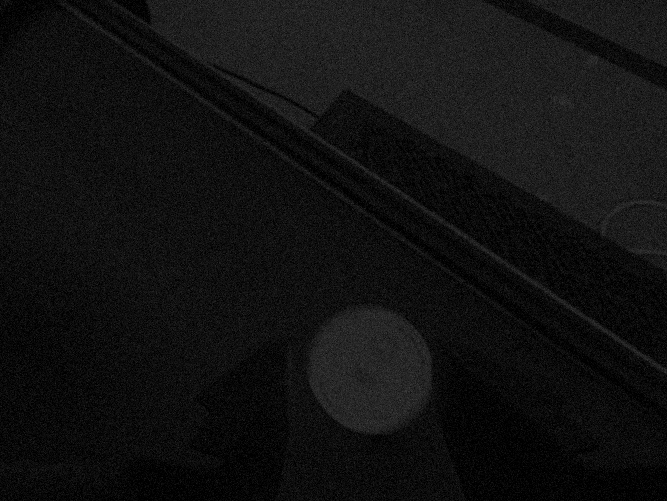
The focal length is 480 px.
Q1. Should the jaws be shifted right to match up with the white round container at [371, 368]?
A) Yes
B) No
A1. A

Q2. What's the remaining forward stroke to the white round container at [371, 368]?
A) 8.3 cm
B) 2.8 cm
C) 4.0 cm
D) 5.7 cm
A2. A

